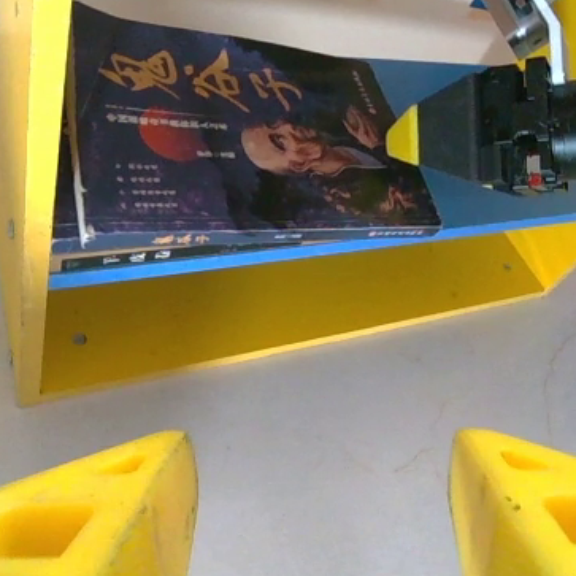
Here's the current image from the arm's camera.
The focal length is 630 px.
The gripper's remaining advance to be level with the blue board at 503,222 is 35.6 cm.
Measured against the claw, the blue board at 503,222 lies right.
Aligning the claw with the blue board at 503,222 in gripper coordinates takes 13.9 cm right and 12.6 cm down.
